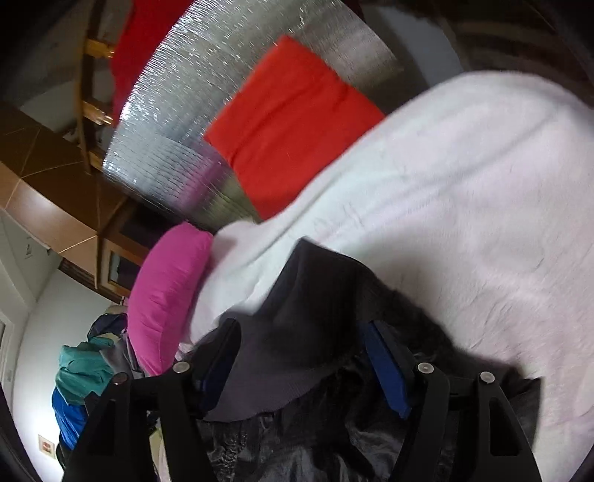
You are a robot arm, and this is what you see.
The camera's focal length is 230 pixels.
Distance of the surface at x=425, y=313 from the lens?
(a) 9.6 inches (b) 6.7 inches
(b) 6.7 inches
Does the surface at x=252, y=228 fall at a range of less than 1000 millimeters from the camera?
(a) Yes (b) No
(a) Yes
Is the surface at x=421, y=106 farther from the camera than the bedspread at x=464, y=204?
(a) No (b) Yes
(b) Yes
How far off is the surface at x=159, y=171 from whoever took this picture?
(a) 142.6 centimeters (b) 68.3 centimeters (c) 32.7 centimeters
(b) 68.3 centimeters
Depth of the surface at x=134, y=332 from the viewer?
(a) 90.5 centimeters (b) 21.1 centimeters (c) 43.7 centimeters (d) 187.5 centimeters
(c) 43.7 centimeters
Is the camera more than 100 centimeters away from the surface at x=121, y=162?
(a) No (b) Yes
(a) No
